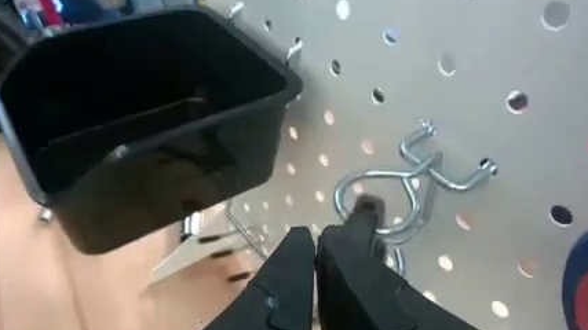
What is the depth value of pixel (139, 36)? Reply in plain English. -> Somewhere near 229 mm.
the depth at pixel (390, 289)? Reply in plain English. -> 73 mm from the camera.
What is the Euclidean distance between pixel (59, 134) and pixel (419, 235)? Reply in plain English. -> Straight line: 176 mm.
Would you say pixel (546, 160) sits under 70 mm away from the camera? Return a boolean. -> False
